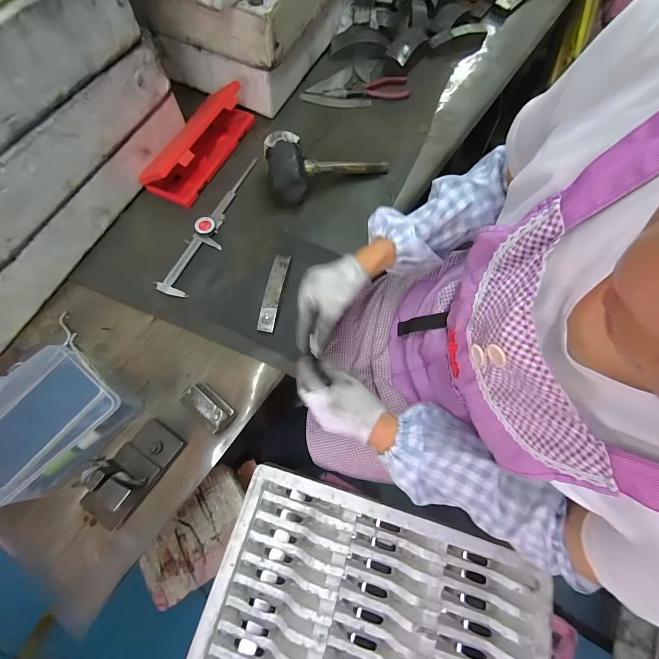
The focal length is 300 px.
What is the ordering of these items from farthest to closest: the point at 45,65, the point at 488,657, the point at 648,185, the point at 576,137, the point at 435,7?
the point at 435,7 > the point at 488,657 > the point at 45,65 > the point at 576,137 > the point at 648,185

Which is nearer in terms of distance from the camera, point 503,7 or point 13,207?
point 13,207

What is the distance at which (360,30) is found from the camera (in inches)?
28.71

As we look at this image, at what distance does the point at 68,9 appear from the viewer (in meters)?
0.36

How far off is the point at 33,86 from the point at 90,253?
24.0cm

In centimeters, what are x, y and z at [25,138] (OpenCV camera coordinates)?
(-39.2, -24.6, 38.5)

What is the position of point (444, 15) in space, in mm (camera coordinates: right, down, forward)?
(293, -803, 800)

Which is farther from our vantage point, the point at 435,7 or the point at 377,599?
the point at 435,7

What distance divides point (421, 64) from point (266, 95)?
15.78 inches

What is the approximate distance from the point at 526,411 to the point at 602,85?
0.746 feet

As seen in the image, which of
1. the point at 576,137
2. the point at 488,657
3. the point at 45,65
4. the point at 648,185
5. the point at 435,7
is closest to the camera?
the point at 648,185

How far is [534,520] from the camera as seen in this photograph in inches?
13.10

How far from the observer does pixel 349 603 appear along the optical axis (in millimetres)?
521

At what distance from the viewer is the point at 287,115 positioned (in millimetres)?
668

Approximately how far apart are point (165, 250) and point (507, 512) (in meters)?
0.65

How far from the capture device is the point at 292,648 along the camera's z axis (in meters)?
0.48

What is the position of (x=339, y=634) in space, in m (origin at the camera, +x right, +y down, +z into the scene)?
(0.016, 0.516, 0.503)

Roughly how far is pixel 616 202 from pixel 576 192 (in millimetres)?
27

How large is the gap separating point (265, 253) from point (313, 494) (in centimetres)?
44.9

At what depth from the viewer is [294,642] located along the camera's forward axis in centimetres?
47.9

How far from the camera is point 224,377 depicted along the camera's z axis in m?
0.48

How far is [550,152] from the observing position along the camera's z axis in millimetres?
236

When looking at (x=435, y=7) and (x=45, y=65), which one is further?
(x=435, y=7)
